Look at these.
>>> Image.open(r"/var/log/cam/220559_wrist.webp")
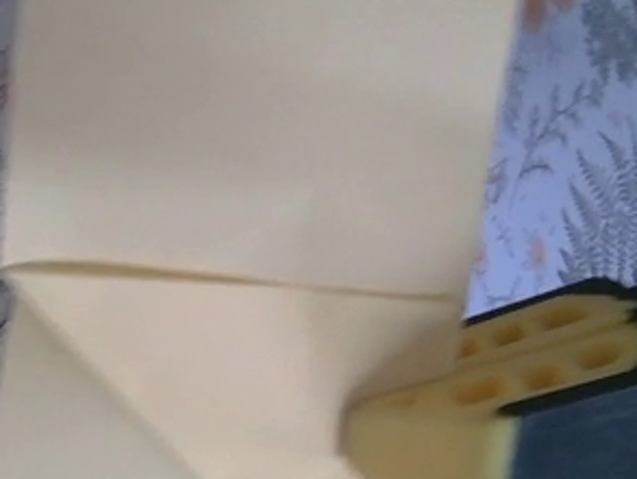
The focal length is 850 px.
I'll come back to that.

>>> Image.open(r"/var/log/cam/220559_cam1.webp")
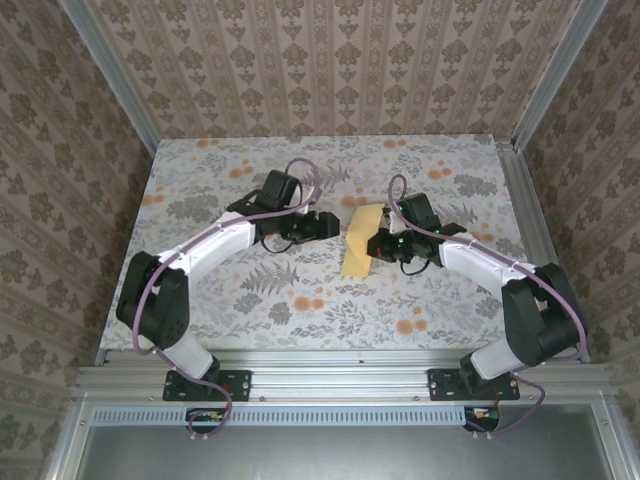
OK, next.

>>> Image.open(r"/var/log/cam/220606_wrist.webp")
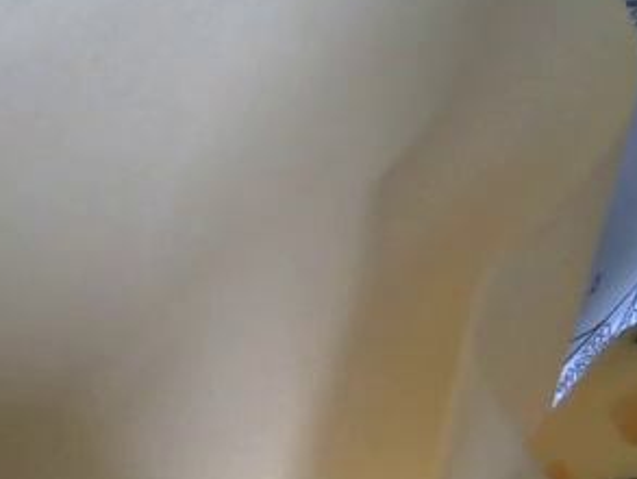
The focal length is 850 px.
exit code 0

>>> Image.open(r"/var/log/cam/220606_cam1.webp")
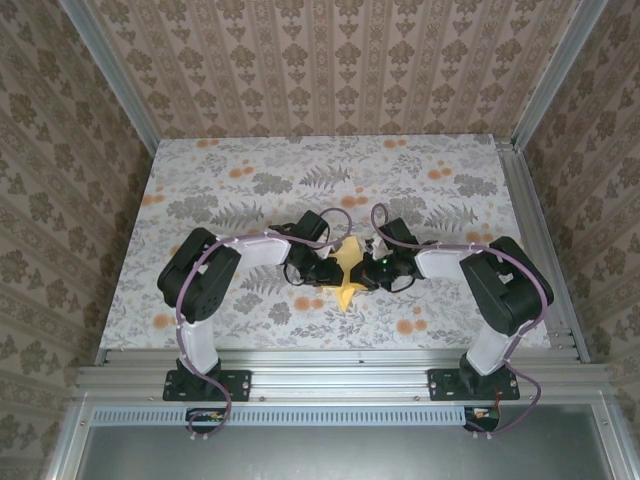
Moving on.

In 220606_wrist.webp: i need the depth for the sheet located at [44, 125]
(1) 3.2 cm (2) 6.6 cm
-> 2
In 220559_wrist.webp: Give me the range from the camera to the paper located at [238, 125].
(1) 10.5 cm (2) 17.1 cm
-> 2
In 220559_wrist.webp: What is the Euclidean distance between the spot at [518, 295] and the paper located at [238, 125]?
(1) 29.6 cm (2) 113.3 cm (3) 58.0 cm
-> 1
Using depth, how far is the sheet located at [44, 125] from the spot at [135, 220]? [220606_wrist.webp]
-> 1.2 cm.
